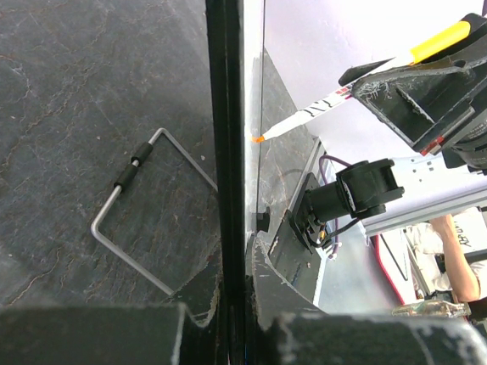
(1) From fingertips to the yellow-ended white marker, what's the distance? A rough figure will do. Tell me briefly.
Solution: Right now, the yellow-ended white marker is 23 cm from the gripper tips.
